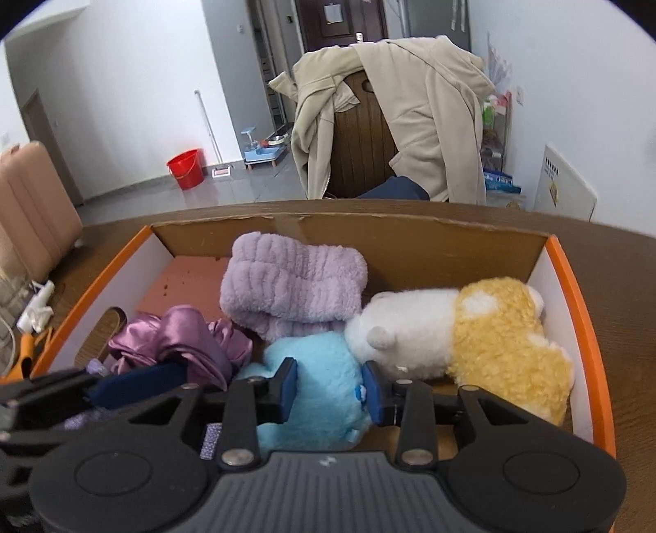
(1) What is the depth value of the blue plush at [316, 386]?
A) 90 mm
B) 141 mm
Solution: B
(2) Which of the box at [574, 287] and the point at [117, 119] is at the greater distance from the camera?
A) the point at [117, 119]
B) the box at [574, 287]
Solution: A
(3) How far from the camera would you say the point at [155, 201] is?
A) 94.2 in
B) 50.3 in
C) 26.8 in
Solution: A
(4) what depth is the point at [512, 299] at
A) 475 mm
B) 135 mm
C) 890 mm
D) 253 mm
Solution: B
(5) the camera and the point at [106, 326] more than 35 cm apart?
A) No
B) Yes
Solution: A
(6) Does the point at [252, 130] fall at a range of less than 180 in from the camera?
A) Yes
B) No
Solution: A
